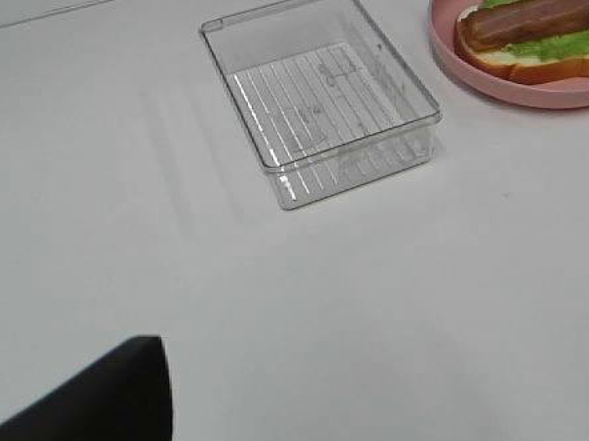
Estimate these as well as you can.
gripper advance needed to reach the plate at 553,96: 16.1 in
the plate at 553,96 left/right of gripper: Right
